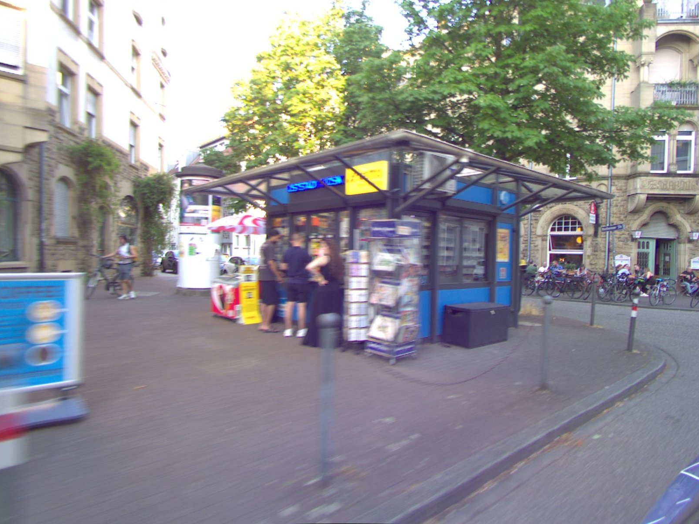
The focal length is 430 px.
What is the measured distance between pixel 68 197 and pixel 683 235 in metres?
26.1

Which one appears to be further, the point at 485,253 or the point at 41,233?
the point at 41,233

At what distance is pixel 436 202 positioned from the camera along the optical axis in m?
6.60

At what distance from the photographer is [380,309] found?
19.1 ft

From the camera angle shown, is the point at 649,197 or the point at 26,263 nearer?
the point at 26,263

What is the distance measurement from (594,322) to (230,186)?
8436mm

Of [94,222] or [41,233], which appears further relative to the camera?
[94,222]

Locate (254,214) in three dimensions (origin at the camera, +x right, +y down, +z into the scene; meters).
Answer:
(-2.14, -1.04, 9.73)

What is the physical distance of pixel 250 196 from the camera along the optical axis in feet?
32.8

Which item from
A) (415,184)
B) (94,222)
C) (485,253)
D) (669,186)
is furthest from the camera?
(669,186)

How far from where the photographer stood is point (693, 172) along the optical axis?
1925cm

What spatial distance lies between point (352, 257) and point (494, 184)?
3.55 meters

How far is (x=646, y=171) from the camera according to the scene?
1939 centimetres

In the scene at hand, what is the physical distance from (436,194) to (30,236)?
12.6 meters

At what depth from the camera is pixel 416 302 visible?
5.70 meters

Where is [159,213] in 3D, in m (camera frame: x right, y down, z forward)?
(-10.23, -2.53, 23.31)

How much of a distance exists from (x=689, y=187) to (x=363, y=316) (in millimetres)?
20290

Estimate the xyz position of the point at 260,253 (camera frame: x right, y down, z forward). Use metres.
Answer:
(-1.57, -0.15, 7.64)

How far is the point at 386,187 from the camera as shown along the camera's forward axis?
6159 mm

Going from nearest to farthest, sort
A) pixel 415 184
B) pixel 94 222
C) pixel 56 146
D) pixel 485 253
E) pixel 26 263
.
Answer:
pixel 415 184, pixel 485 253, pixel 26 263, pixel 56 146, pixel 94 222

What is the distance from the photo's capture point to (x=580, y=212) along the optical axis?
2141 cm

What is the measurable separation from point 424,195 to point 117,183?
17551 mm

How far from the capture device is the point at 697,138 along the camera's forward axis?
63.6 ft
